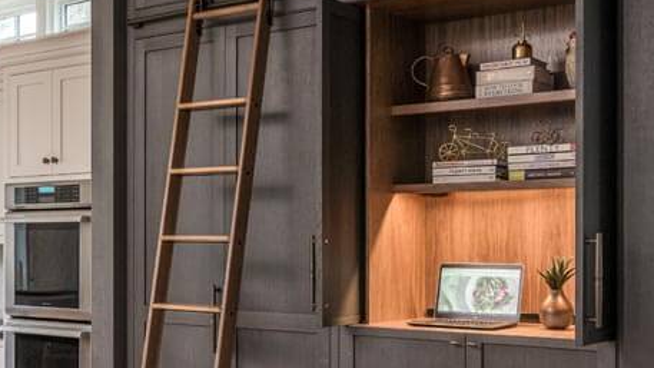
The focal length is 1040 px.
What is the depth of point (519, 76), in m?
3.621
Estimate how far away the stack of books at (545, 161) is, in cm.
360.4
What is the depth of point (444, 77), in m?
3.879
